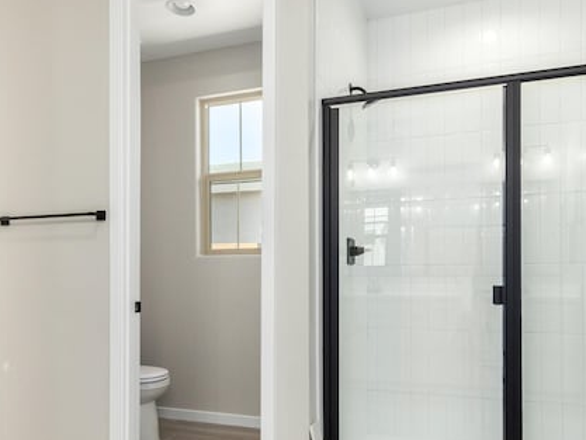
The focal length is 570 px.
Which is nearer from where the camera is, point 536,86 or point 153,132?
point 536,86

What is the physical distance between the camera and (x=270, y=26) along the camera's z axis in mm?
2344

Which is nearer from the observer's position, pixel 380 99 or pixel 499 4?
pixel 380 99

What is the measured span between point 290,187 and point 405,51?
1677mm

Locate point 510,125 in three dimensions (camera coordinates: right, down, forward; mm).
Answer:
(809, -350, 2219)

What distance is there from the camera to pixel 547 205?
7.28ft

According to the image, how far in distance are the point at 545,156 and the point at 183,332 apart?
8.47 feet

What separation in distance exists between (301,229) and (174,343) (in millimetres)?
2018

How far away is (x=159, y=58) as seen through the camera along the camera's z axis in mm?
4079

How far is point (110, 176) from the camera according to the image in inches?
99.9

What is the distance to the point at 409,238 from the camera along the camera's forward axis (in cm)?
245

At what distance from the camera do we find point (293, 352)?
225 centimetres

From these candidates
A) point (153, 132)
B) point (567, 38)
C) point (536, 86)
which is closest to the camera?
point (536, 86)

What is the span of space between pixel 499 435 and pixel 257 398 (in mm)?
1827

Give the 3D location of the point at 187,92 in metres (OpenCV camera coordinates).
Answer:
(-0.75, -0.91, 4.01)

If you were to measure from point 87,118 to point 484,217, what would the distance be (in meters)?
1.78

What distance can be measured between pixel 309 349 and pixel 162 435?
5.60ft

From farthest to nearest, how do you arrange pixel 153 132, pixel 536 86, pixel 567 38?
pixel 153 132 > pixel 567 38 > pixel 536 86

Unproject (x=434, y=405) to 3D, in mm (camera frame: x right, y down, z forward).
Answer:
(581, 766, 2375)

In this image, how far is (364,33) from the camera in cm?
350

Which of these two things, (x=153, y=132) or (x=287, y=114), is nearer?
(x=287, y=114)

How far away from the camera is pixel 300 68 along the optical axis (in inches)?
90.9

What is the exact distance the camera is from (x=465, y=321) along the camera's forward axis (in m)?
2.37
